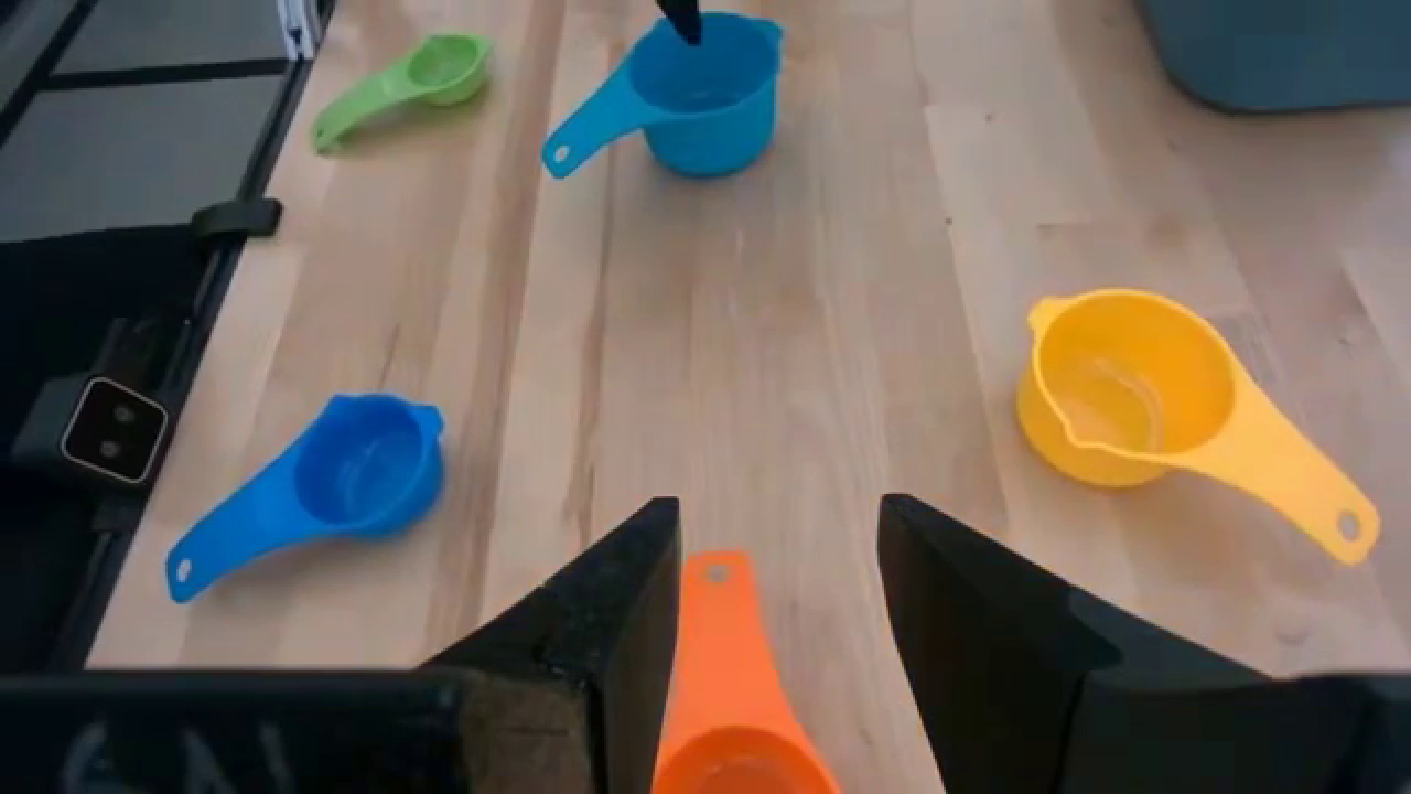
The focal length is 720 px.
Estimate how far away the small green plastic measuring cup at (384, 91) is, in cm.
48.4
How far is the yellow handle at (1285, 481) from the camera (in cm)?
25.5
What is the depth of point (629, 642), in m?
0.068
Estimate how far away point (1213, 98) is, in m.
0.399
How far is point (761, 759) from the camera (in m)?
0.259
